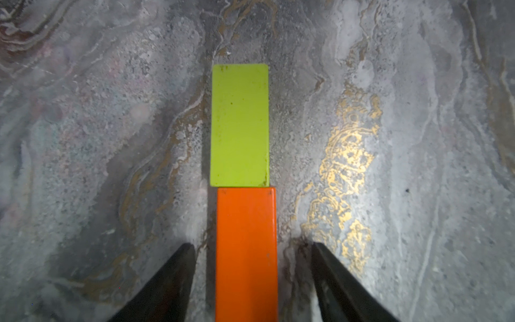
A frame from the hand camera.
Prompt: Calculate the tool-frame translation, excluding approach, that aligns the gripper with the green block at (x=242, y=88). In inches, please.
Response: It's 0.2 in left and 2.9 in up in the gripper's frame.

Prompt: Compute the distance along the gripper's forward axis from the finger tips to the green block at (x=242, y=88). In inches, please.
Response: The green block at (x=242, y=88): 1.2 in.

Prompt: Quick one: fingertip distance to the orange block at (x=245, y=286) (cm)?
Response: Around 1.7 cm, I'd say.

